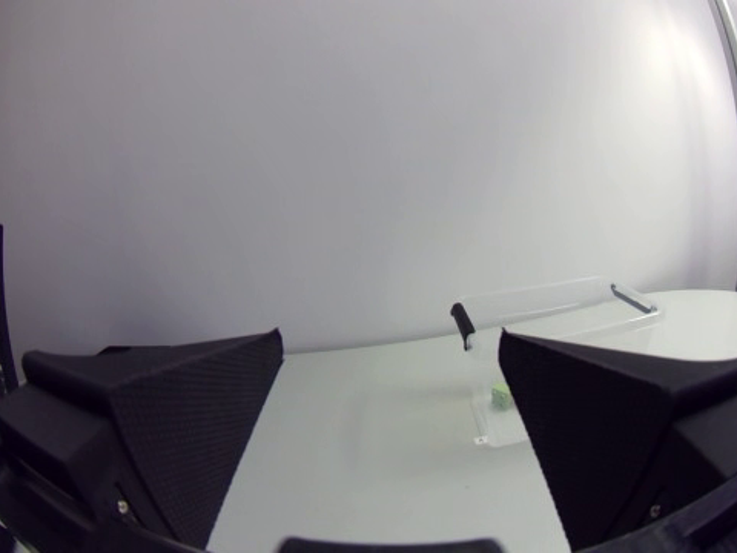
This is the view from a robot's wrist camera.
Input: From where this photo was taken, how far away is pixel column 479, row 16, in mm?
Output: 616 mm
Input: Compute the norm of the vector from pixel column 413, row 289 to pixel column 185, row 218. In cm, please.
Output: 56.5 cm
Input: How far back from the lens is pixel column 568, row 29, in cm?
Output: 61.7 cm
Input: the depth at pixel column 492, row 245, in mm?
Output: 766 mm
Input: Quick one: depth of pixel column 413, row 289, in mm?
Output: 791 mm
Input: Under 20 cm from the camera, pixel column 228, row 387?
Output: yes
